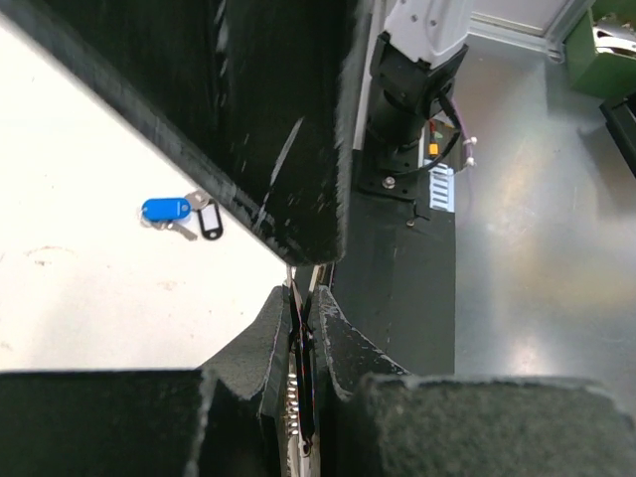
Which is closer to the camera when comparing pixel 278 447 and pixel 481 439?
pixel 481 439

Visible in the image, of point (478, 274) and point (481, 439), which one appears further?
point (478, 274)

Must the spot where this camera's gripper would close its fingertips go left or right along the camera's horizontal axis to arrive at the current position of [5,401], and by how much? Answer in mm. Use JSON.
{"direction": "left", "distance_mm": 19}

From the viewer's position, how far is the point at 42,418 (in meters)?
0.031

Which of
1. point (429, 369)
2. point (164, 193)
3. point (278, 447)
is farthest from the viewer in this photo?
point (164, 193)

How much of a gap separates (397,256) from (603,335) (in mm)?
233

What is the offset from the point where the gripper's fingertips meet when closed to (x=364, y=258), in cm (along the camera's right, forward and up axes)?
(5.2, 30.3, -0.1)

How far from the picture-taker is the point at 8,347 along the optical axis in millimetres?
352

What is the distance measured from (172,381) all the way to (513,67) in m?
0.738

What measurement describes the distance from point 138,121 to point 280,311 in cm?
5.9

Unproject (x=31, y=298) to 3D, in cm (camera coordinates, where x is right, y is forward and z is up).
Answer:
(-25.5, 37.4, -5.3)

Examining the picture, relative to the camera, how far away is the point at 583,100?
63.9cm

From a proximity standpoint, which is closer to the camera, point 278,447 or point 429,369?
point 278,447

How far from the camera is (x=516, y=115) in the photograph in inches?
23.62

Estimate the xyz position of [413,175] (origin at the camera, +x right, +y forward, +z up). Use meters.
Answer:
(0.112, 0.508, 0.074)

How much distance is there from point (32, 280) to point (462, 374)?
1.335 ft

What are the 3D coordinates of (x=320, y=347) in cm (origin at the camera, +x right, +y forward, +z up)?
(0.0, 9.0, -2.3)

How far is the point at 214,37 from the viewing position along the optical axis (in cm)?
7.3

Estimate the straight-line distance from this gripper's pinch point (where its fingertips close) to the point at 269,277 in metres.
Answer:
0.278

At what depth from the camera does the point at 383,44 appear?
1.375ft

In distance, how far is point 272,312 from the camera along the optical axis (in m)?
0.116

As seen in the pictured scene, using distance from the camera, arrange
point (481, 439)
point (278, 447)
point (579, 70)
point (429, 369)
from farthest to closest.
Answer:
point (579, 70)
point (429, 369)
point (278, 447)
point (481, 439)

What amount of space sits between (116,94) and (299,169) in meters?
0.035

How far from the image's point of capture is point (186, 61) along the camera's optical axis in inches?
2.89

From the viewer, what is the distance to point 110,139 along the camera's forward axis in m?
0.469

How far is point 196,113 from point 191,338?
33.7cm

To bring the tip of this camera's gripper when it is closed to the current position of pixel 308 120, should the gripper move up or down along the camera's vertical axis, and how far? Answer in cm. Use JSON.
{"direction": "up", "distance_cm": 4.2}
